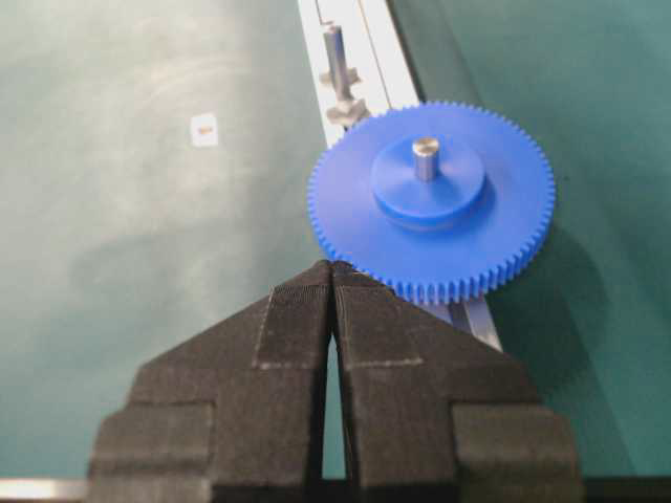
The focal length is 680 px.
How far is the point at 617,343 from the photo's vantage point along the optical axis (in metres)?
0.330

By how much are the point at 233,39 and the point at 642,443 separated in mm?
388

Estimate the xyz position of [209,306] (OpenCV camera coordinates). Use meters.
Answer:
(-0.067, 0.025, 0.376)

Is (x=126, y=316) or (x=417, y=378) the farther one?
(x=126, y=316)

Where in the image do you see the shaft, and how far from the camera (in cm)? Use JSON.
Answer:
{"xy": [336, 50], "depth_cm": 38.7}

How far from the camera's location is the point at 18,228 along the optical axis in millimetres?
431

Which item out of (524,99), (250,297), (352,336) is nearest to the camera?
(352,336)

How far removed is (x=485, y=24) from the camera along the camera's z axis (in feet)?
1.580

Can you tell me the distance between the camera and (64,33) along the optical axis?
55.0cm

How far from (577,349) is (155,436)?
28.9 centimetres

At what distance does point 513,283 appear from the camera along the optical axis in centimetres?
35.7

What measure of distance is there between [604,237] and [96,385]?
11.05 inches

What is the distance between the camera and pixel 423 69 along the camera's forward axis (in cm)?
46.3

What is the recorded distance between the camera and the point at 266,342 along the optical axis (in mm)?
104

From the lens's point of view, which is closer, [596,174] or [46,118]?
[596,174]

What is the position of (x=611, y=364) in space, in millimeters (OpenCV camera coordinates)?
(133, 49, 324)

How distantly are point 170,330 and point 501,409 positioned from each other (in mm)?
308

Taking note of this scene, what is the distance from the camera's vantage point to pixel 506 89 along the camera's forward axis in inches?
17.36
